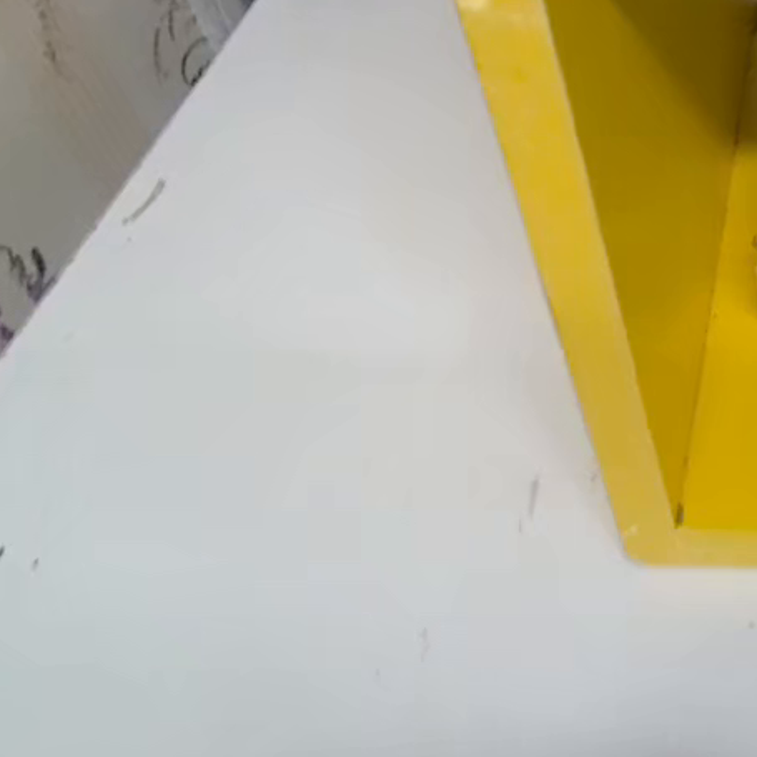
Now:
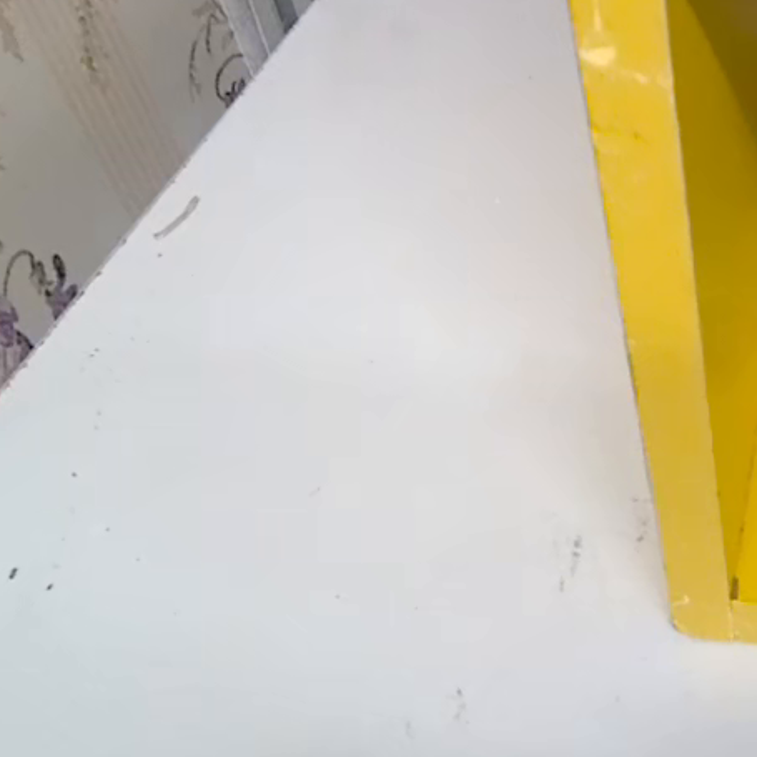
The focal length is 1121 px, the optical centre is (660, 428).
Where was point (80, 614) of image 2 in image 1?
[65, 586]
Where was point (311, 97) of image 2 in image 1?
[268, 75]
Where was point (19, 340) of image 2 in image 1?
[2, 333]
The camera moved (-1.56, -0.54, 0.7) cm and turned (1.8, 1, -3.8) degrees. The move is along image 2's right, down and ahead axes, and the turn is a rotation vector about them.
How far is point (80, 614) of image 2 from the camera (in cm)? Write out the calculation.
Match in image 1: (65, 586)
Lens distortion: small, but non-square pixels can throw off triangulation
Depth by eye ≈ 24.6 cm
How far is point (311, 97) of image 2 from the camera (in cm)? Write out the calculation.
Match in image 1: (268, 75)
Lens distortion: small, but non-square pixels can throw off triangulation
Depth by eye ≈ 38.6 cm
